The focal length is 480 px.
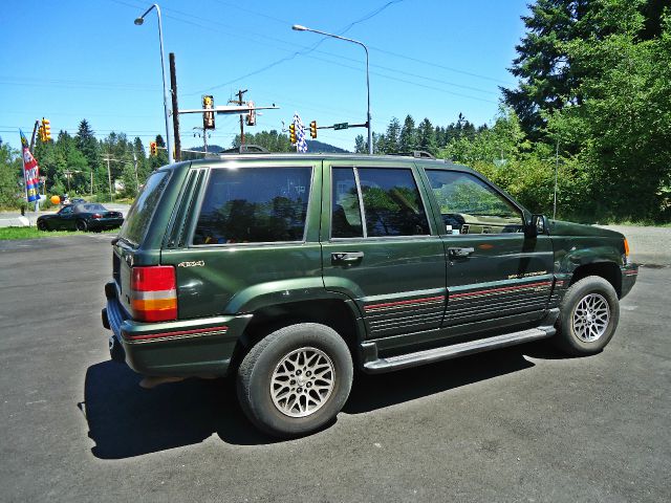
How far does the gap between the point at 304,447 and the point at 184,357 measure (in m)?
0.98

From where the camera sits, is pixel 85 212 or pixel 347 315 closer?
pixel 347 315

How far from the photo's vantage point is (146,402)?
386 centimetres

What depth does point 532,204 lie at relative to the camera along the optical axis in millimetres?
24062

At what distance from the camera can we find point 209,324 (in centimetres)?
297

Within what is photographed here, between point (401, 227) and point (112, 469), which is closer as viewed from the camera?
point (112, 469)

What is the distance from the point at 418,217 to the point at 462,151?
35.9 m

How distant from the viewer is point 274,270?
123 inches

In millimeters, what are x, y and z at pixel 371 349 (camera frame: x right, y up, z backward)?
(264, -715, -3475)

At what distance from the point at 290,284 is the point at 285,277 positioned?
6cm

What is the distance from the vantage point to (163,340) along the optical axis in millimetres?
2869

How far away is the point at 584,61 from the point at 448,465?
927 inches

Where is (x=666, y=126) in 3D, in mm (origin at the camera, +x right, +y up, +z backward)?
(12231, 4633, -17625)

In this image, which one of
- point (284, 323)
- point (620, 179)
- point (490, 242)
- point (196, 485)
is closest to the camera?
point (196, 485)

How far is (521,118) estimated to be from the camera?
37281mm

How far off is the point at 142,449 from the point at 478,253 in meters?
2.85

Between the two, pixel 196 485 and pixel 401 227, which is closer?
pixel 196 485

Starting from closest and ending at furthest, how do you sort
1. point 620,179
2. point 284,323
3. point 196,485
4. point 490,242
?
point 196,485, point 284,323, point 490,242, point 620,179

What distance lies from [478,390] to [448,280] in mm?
994

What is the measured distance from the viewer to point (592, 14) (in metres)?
26.5

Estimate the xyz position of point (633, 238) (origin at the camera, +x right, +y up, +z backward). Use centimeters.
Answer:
(929, 41, -1484)

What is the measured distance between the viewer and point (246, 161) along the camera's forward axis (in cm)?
327

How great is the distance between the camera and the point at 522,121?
37250 millimetres
